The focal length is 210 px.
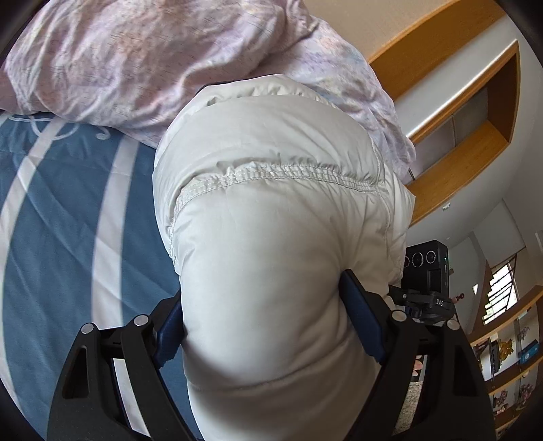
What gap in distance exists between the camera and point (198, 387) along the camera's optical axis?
0.077 metres

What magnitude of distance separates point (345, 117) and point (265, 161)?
3.65 inches

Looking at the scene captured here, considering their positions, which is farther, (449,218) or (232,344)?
(449,218)

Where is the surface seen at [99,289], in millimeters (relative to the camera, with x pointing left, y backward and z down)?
(147, -126, 59)

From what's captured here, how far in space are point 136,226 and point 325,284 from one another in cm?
19.0

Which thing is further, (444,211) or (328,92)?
(444,211)

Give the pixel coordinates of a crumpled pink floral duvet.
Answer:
(118, 61)

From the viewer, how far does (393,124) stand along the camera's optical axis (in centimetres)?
37.6

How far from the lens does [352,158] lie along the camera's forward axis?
0.123 metres

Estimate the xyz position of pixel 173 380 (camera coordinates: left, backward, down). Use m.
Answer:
(0.083, -0.124, 0.137)

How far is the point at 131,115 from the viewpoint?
0.184 m

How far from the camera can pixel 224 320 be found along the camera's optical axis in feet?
0.258

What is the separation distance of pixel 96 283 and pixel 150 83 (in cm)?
21.9

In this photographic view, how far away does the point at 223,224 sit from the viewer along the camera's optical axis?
91mm

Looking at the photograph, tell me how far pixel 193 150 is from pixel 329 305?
113 millimetres

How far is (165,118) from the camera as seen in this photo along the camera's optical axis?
20.8 centimetres

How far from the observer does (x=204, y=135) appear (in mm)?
111

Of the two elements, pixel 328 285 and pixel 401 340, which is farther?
pixel 328 285
